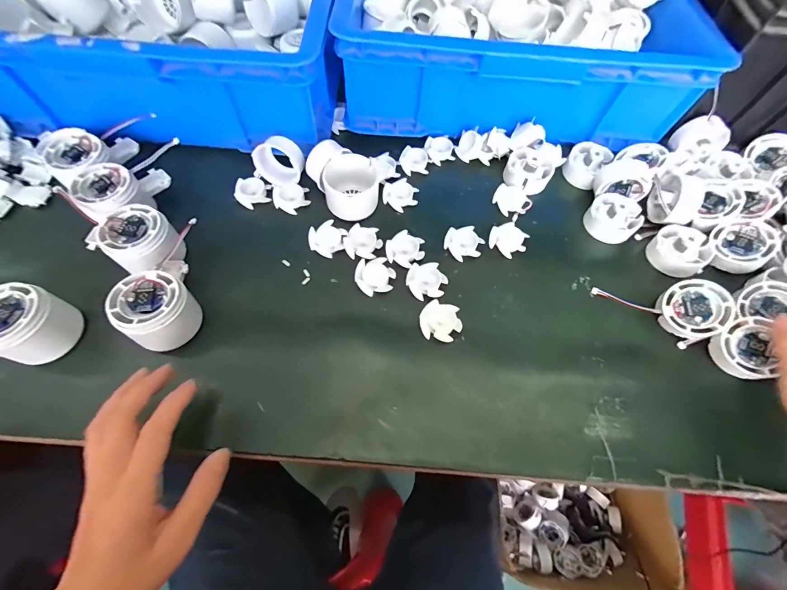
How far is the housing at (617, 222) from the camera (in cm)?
40.1
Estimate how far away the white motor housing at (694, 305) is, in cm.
34.3
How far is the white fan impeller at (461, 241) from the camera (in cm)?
38.3
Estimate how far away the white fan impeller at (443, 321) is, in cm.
34.1
